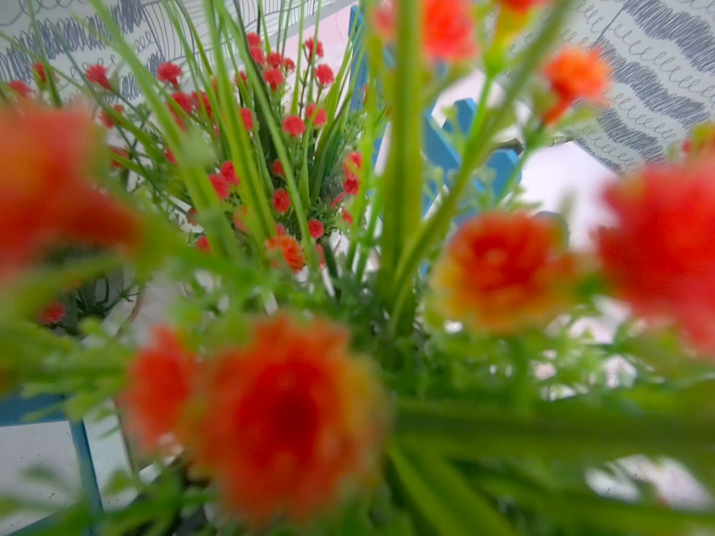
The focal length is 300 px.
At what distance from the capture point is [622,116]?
1.376 ft

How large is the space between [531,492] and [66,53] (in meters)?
0.429

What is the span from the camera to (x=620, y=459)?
37 millimetres

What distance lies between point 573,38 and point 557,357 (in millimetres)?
542

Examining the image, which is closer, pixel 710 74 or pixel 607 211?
pixel 607 211

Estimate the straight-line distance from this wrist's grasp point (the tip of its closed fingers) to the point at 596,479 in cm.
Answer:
6.7

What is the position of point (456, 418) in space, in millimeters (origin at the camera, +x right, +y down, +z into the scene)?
(14, 20, 42)

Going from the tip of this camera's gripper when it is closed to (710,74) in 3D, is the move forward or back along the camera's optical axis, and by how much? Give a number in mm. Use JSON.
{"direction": "forward", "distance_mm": 243}

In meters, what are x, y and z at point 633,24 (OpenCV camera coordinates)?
(0.343, -0.283, 0.356)

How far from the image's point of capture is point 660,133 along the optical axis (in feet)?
1.323

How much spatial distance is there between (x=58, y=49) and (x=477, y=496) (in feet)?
1.388

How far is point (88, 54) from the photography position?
287mm

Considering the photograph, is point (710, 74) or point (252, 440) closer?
point (252, 440)

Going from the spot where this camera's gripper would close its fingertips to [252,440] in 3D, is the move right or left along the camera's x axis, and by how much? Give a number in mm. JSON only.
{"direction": "left", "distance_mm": 16}

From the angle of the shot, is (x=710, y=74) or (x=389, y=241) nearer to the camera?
(x=389, y=241)

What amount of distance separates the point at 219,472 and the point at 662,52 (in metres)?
0.574

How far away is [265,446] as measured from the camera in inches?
1.52

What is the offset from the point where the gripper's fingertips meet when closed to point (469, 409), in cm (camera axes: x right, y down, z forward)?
(1.3, -2.9, -5.4)

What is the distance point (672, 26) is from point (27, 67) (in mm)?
669

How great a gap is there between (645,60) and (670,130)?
9.6cm

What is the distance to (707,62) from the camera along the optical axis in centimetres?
33.6

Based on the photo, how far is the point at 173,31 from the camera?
32.7 centimetres

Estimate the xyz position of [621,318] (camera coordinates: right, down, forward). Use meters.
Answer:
(0.042, 0.007, 0.046)

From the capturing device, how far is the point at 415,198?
0.052m

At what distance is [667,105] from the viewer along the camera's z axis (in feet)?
1.250
